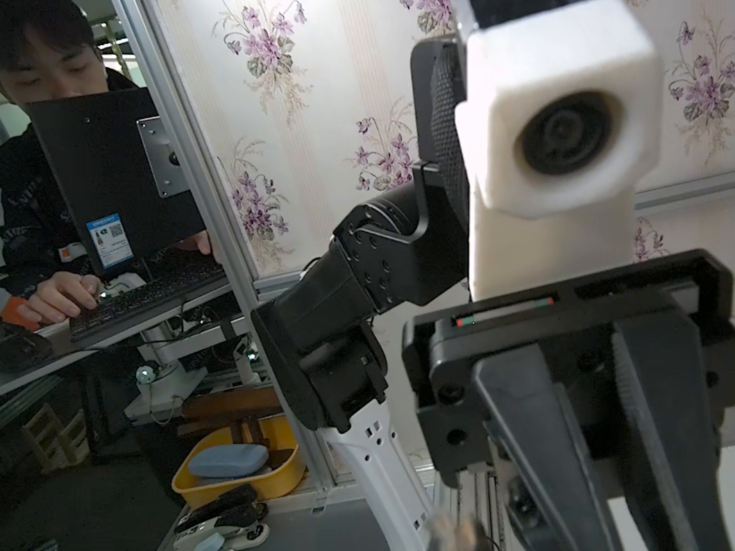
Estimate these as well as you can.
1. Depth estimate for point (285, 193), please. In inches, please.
Around 28.0 inches.
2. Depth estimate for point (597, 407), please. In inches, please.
Around 4.7 inches.
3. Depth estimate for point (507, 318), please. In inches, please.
Around 5.4 inches.
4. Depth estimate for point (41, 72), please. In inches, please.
Around 33.2 inches.
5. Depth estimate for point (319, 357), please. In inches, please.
Around 17.7 inches.
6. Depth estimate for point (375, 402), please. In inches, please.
Around 18.8 inches.
